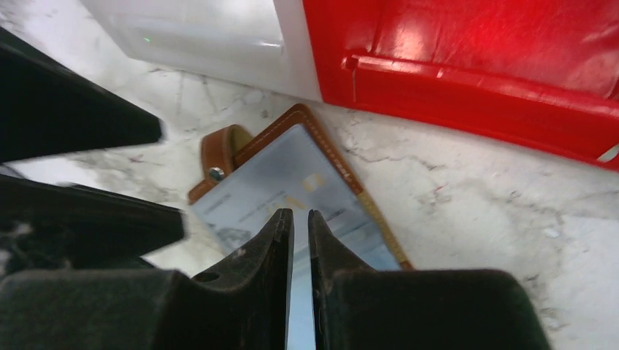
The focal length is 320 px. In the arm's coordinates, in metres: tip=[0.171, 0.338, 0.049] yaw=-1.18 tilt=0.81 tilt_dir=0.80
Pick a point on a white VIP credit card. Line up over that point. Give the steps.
White VIP credit card: at (289, 178)
Going straight down, the gripper lands at: (321, 204)
Error right in the picture ≈ -0.018 m
Error up in the picture ≈ 0.014 m
Picture right, in the arm's axes = (cos(yaw), sin(yaw)) = (cos(-1.18), sin(-1.18)) = (0.381, -0.925)
Picture up, in the arm's axes = (-sin(yaw), cos(yaw)) = (0.925, 0.381)
Move = error right * picture right + error up * picture up = -0.018 * (0.381, -0.925) + 0.014 * (0.925, 0.381) = (0.006, 0.022) m
Target = tip + move = (0.171, 0.338) + (0.006, 0.022) = (0.177, 0.360) m
Distance to move = sqrt(0.006^2 + 0.022^2) = 0.023 m
Already lined up (within 0.02 m)? 0.023 >= 0.02, so no
